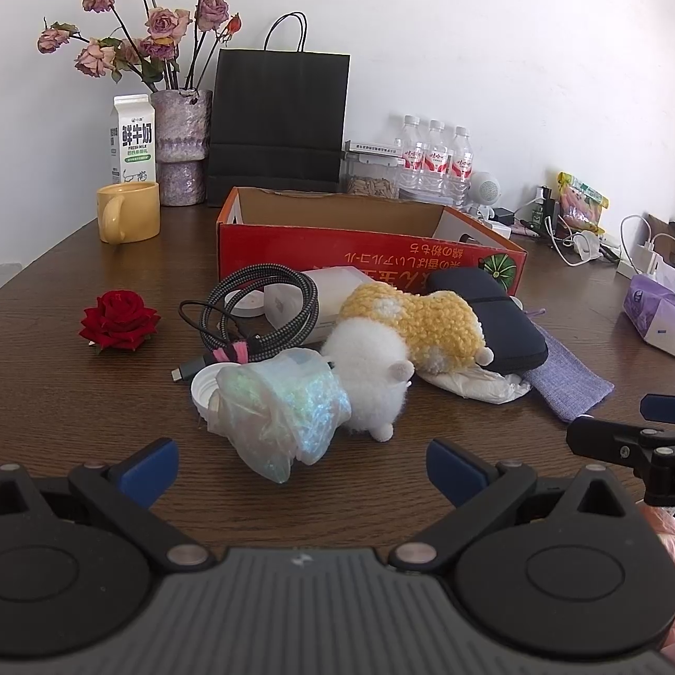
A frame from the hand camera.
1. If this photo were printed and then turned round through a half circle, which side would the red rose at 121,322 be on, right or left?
Right
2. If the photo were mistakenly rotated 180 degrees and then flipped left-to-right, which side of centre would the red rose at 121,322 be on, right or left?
Left
